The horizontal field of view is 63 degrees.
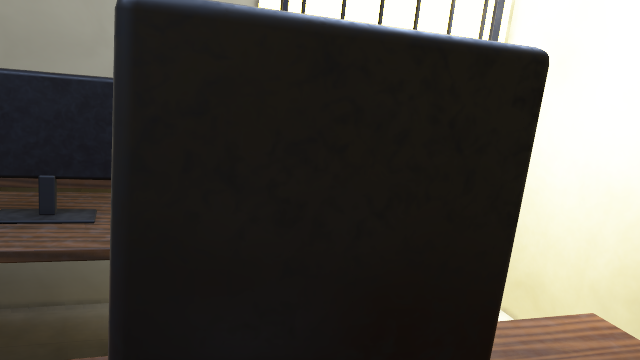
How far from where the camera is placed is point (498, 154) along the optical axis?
0.837m

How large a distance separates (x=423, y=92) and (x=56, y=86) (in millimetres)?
1702

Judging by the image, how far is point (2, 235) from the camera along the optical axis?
1.873m

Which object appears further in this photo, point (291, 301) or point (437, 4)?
point (437, 4)

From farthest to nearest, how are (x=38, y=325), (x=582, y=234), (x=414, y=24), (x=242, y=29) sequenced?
1. (x=414, y=24)
2. (x=582, y=234)
3. (x=38, y=325)
4. (x=242, y=29)

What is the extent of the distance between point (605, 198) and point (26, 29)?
9.976 feet

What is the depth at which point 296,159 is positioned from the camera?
2.368 ft

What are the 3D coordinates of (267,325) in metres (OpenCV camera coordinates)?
(-0.078, 0.216, 0.770)

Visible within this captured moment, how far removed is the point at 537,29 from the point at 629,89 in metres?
0.791

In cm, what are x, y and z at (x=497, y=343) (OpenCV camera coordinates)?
(51.0, 47.0, 149.3)

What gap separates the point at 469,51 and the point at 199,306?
1.769 feet

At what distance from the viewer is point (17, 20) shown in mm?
2494

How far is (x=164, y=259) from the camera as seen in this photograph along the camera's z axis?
693mm

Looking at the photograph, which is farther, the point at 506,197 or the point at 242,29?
the point at 506,197

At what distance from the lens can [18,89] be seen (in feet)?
6.389

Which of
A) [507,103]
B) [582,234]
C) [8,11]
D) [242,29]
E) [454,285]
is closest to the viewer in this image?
[242,29]

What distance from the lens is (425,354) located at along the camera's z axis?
34.97 inches

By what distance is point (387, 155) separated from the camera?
2.522ft

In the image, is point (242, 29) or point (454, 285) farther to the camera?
point (454, 285)

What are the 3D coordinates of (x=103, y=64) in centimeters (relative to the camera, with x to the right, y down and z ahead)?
(-111.1, -59.3, 266.7)

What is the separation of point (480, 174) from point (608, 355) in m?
1.013

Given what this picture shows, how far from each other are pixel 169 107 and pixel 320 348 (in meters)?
0.433

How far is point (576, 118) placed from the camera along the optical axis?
2.913 meters
